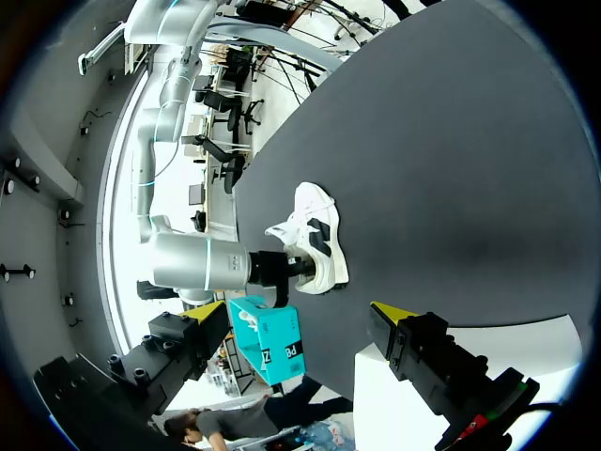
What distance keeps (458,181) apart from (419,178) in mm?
78

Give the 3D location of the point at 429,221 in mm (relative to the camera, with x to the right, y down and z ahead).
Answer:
(229, -16, 292)

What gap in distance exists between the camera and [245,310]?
68.6 centimetres

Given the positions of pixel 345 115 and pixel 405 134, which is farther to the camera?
pixel 345 115

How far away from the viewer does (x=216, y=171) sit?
2.69 meters

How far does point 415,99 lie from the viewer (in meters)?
0.27

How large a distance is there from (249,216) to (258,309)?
0.51 m

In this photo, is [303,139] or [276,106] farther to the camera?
[276,106]

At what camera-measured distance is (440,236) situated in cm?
27.4

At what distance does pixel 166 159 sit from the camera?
292.1 cm

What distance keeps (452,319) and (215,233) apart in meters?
3.46

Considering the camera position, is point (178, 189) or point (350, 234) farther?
point (178, 189)

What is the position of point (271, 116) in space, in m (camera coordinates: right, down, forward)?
(-0.372, -1.602, 2.435)

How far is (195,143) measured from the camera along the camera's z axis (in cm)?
251.2

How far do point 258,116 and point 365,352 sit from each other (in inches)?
134.42

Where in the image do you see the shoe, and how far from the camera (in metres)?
[315,240], 0.444 metres

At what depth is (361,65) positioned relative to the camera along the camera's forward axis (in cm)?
36.1

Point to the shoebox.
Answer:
(385, 396)

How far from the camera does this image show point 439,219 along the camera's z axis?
275 mm
